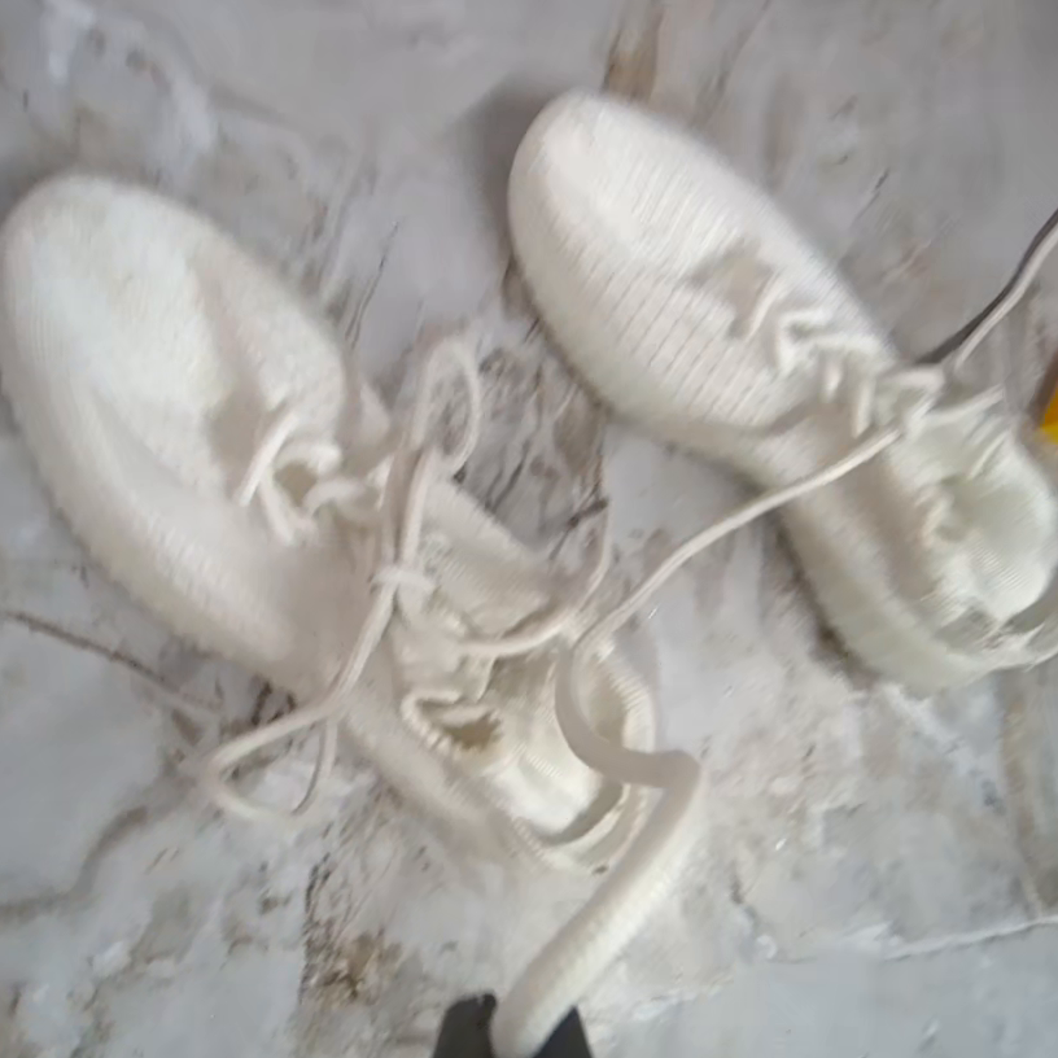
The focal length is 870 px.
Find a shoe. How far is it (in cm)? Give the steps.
Position in the image: (695, 304)
Opposite edges: (531, 125), (1052, 652)
Apparent size = sqrt((1052 - 531)^2 + (652 - 125)^2) = 741 px
True size: about 23.6 cm
Distance from the camera = focal length * true size / apparent size = 870 * 23.6 / 741 = 27.7 cm
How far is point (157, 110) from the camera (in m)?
0.28
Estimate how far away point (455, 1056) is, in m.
0.08
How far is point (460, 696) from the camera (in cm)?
22.4
